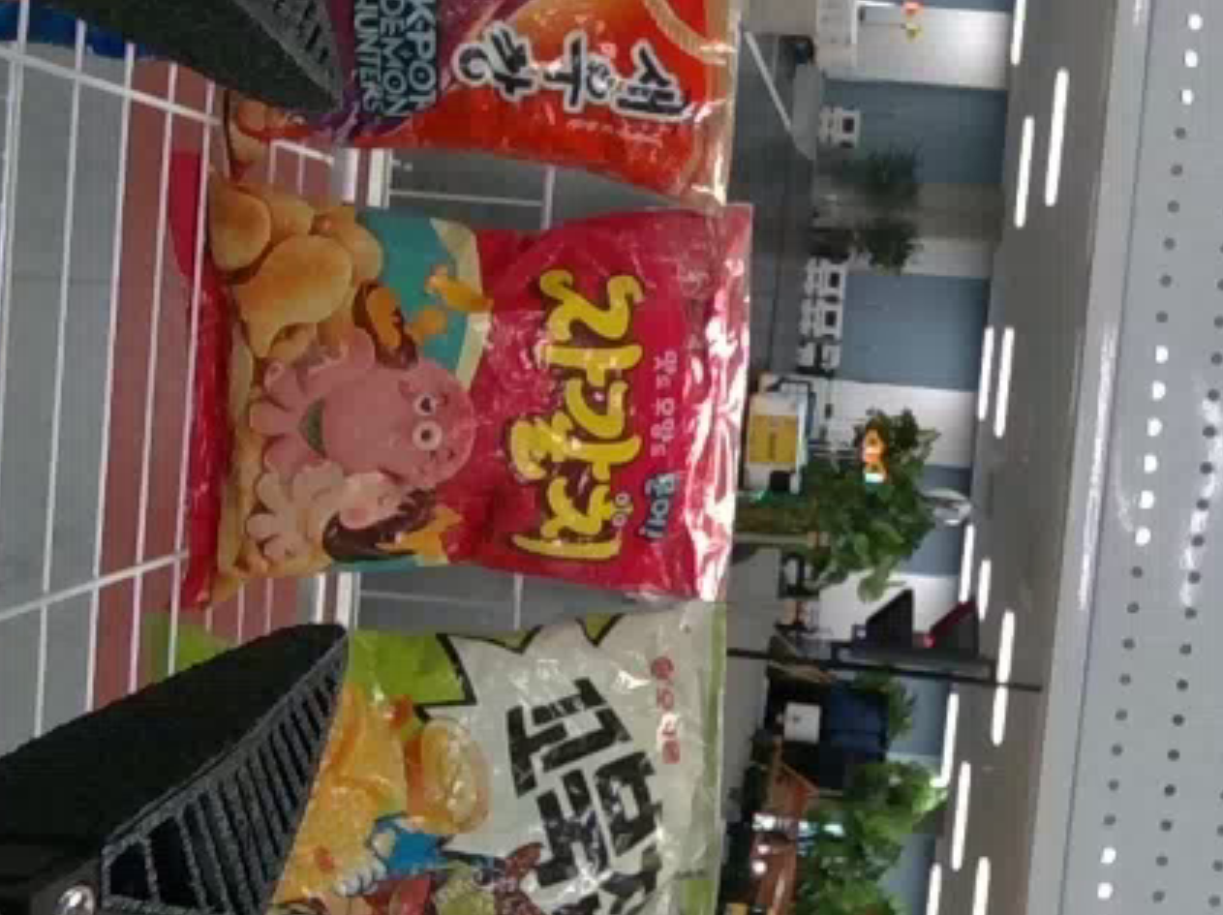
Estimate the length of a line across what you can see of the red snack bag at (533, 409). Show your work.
Physical size: about 21.5 cm
Opposite edges: (195, 390), (737, 422)
Apparent size = sqrt((737 - 195)^2 + (422 - 390)^2) = 543 px
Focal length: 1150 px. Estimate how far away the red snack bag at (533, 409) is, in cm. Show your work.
Distance = focal length * physical size / apparent size = 1150 * 21.5 / 543 = 45.5 cm
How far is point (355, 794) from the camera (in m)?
0.429
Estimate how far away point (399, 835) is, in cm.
43.1
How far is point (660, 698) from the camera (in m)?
0.483
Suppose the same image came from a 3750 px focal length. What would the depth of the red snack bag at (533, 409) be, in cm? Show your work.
Distance = focal length * physical size / apparent size = 3750 * 21.5 / 543 = 148.5 cm
